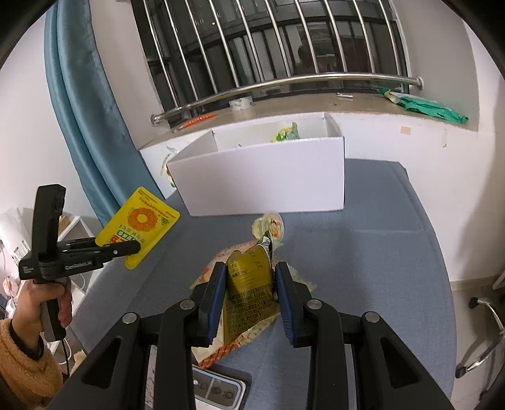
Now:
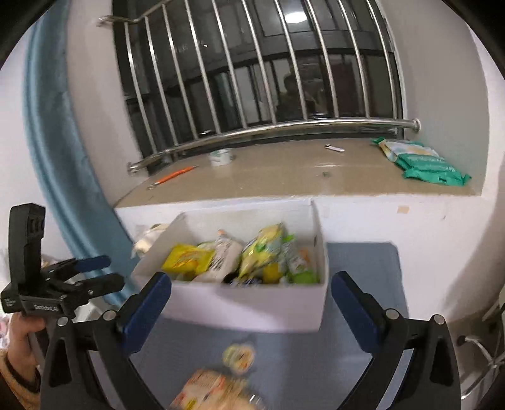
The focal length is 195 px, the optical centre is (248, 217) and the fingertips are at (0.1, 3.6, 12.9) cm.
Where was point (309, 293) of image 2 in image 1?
[329, 145]
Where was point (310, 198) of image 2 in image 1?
[322, 113]
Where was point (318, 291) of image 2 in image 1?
[337, 142]
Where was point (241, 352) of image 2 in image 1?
[270, 219]
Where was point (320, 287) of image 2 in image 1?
[338, 137]
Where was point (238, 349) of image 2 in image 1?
[267, 217]
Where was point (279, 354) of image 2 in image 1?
[306, 230]
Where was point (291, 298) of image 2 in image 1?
[314, 152]
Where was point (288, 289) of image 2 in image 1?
[308, 141]
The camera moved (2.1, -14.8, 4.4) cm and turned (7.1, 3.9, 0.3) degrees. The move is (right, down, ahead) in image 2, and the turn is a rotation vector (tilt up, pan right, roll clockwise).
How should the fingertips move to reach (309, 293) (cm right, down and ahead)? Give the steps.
Match in image 1: (329, 145)
Lens distortion: too large to triangulate
Depth by eye ~ 19.4 cm
Right of the camera ~ 6.6 cm
Down from the camera ~ 8.3 cm
From the fingertips = (right, down, depth) - fingertips = (6.6, 8.3, 19.4) - (0.1, 3.6, 12.9) = (6.5, 4.7, 6.5) cm
Would closing now pinch that exact spot? no
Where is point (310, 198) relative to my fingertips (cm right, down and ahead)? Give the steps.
Match in image 1: (322, 113)
Lens distortion: too large to triangulate
Depth by eye ~ 35.2 cm
Right of the camera ~ 11.5 cm
Down from the camera ~ -3.5 cm
From the fingertips = (right, down, depth) - fingertips = (11.5, -3.5, 35.2) - (0.1, 3.6, 12.9) = (11.4, -7.1, 22.3) cm
Would closing now pinch that exact spot? no
